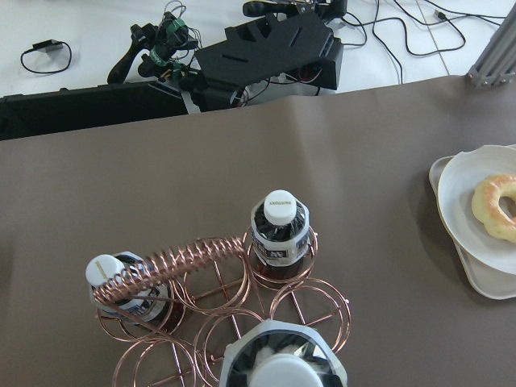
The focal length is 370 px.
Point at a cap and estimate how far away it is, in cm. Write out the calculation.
Location: (280, 207)
Endpoints: (280, 189), (280, 225)
Size in pixels = 225 - 189 = 36 px
Actual size ~ 3.7 cm
Depth = focal length * actual size / size in pixels = 370 * 3.7 / 36 = 38.0 cm
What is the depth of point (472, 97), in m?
0.665
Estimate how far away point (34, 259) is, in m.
0.585
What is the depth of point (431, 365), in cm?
48.9
